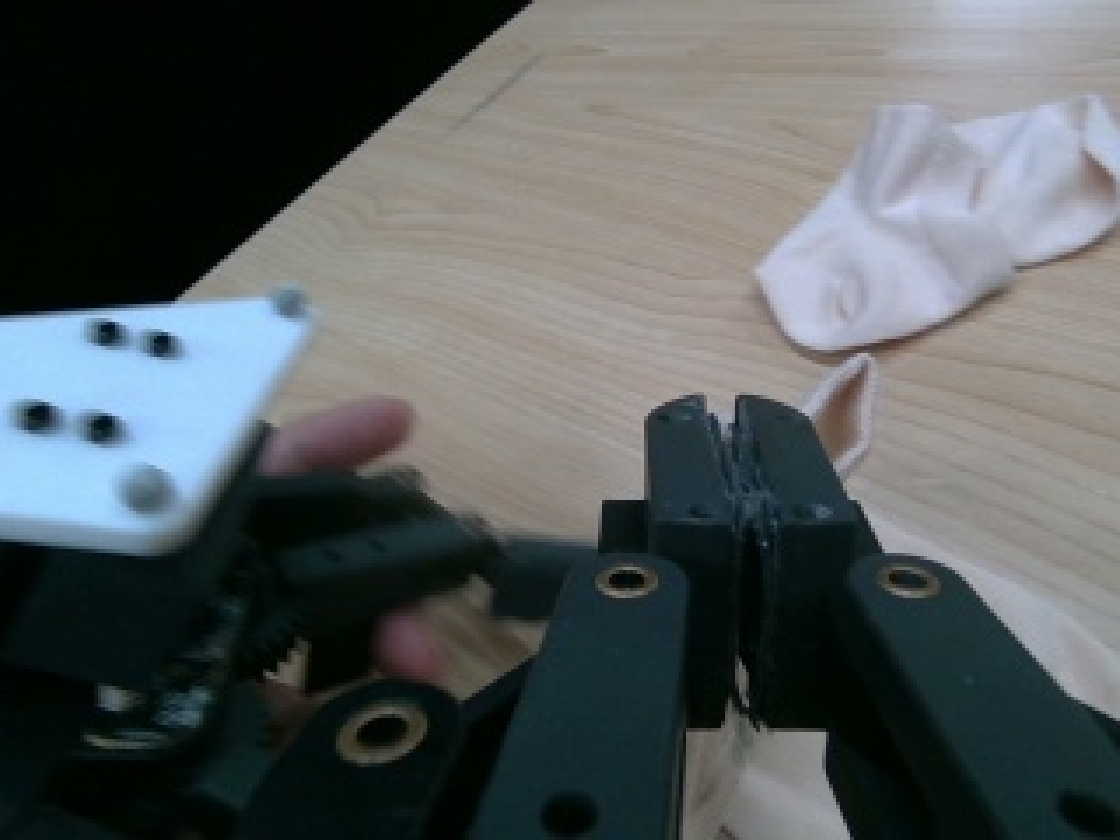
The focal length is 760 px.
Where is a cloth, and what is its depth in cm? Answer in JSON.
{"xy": [964, 201], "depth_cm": 26.0}
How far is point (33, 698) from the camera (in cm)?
11.1
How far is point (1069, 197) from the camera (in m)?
0.25
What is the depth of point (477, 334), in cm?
31.4
